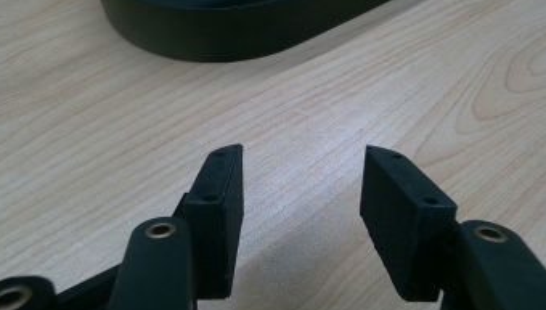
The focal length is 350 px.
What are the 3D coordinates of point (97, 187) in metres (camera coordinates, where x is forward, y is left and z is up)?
(0.140, 0.071, -0.013)

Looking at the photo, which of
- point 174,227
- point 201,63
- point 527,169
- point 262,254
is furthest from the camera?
point 201,63

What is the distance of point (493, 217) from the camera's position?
0.439 feet

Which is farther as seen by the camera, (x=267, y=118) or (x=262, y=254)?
(x=267, y=118)

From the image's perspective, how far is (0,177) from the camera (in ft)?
0.466

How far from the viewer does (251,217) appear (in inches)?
5.24

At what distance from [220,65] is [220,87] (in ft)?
0.057

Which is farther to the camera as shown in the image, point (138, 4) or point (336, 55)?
point (336, 55)

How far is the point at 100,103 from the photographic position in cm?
16.7

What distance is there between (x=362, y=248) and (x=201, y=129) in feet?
0.279

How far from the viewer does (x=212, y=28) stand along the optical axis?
0.168 meters

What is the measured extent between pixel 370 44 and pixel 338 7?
1.08 inches

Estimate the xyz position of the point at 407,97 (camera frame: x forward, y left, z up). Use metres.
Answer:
(0.172, -0.066, 0.029)

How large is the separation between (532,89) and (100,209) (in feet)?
0.689

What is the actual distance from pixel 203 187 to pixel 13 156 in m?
0.119

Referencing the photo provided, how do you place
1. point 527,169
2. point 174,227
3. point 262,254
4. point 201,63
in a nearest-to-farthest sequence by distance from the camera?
point 174,227
point 262,254
point 527,169
point 201,63

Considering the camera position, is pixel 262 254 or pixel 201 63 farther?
pixel 201 63

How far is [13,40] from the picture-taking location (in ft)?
0.637

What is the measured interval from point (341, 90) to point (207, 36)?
0.233 ft

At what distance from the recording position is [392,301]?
11.6 centimetres

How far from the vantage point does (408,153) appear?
0.497 ft

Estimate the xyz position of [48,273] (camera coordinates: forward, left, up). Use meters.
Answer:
(0.119, 0.078, -0.041)

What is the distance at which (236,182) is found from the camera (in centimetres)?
9.0
